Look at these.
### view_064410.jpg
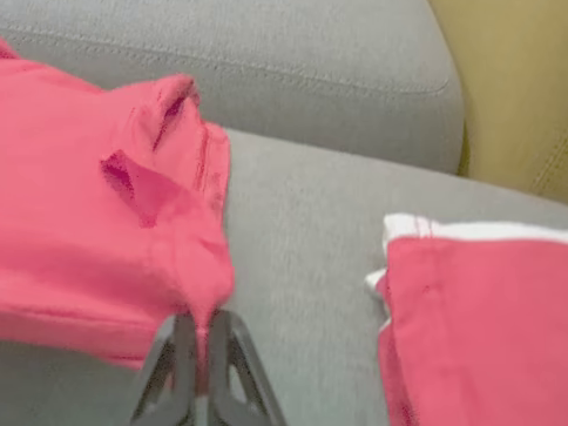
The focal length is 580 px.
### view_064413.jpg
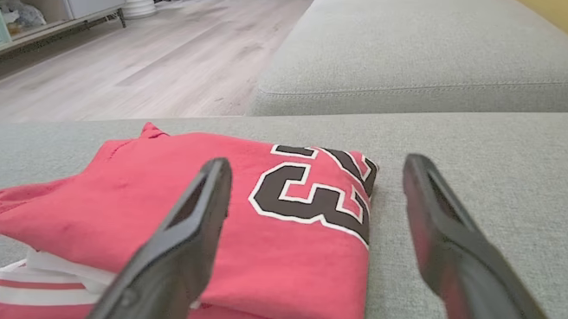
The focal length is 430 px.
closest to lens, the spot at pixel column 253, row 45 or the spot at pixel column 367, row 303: spot at pixel column 367, row 303
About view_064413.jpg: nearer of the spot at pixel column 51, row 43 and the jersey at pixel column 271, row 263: jersey at pixel column 271, row 263
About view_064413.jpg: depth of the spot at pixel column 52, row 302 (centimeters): 24
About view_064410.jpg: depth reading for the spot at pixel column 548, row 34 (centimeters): 47
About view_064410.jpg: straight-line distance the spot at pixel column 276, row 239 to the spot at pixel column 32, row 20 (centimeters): 34
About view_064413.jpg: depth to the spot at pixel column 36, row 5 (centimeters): 256
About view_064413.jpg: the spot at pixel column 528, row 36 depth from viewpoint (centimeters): 64
